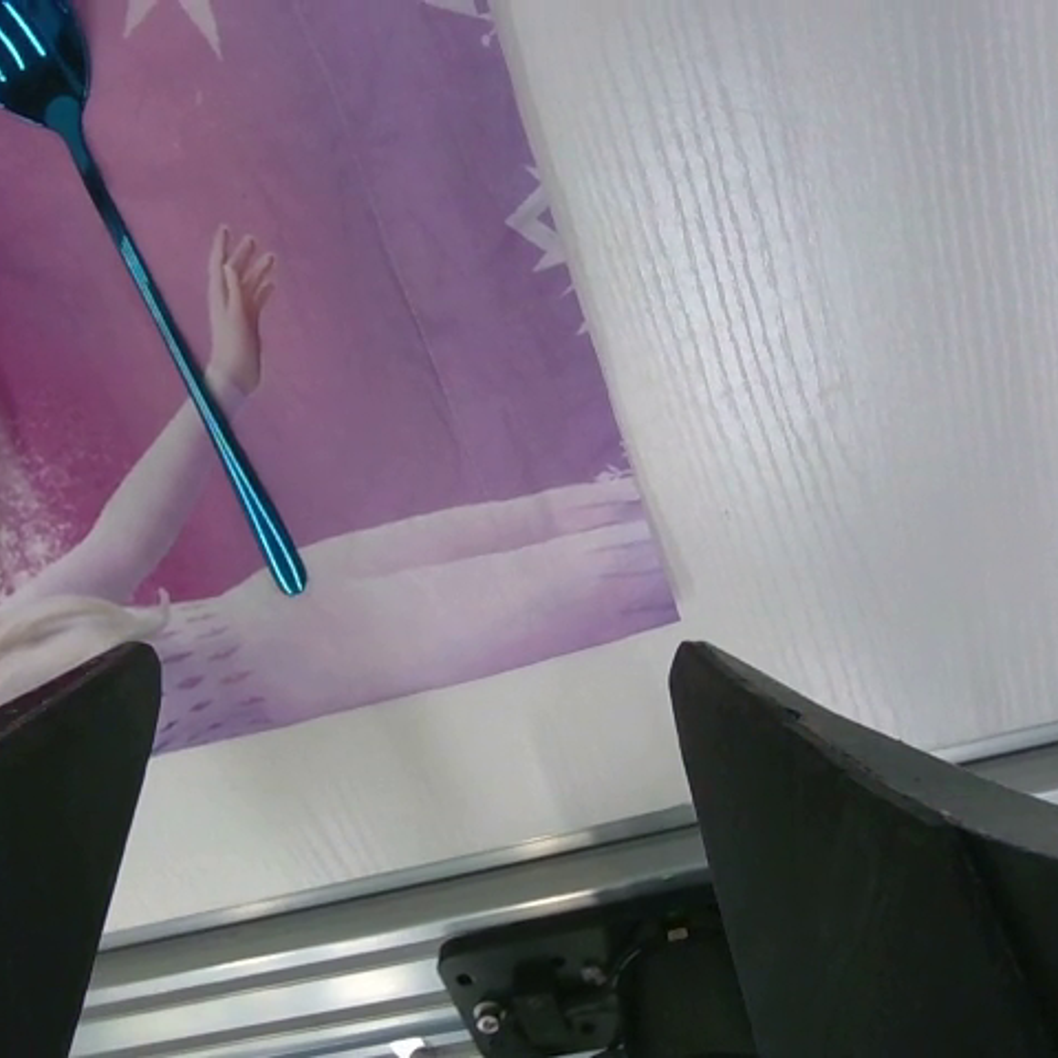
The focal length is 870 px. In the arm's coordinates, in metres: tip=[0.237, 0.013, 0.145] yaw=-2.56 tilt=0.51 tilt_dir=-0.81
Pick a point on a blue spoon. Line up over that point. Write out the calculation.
Blue spoon: pixel (20, 49)
Where the gripper would land: (459, 448)
Gap right in the picture ≈ -0.112 m
Gap up in the picture ≈ 0.108 m
Picture right, in the arm's axes = (cos(yaw), sin(yaw)) = (cos(-2.56), sin(-2.56)) = (-0.836, -0.549)
Picture up, in the arm's axes = (-sin(yaw), cos(yaw)) = (0.549, -0.836)
Move = gap right × picture right + gap up × picture up = -0.112 × (-0.836, -0.549) + 0.108 × (0.549, -0.836) = (0.153, -0.029) m
Target = tip + move = (0.237, 0.013) + (0.153, -0.029) = (0.390, -0.016) m
Distance to move = √(0.153² + (-0.029)²) = 0.156 m
Lined up before the move (within 0.02 m)? 0.156 ≥ 0.02, so no
